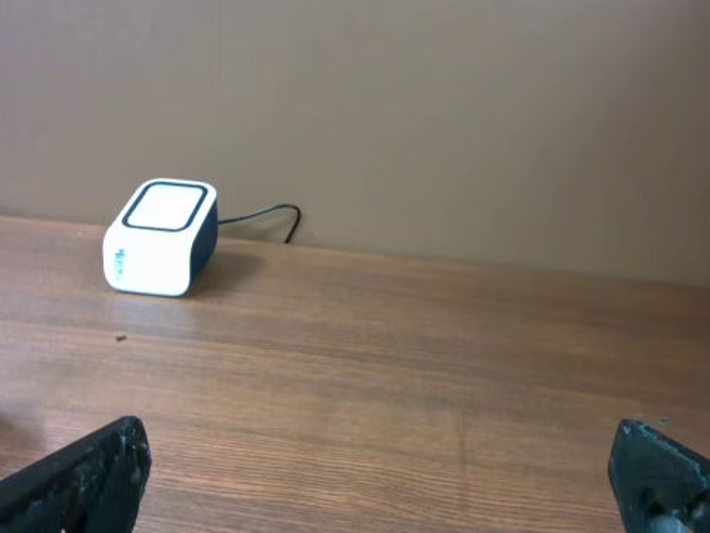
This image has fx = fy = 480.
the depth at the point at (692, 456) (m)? 0.073
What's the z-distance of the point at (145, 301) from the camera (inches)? 19.2
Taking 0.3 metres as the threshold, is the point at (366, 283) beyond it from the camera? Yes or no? yes
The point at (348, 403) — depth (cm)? 37.3
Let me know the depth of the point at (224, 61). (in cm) 56.1
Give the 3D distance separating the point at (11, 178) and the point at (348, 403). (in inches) 22.4
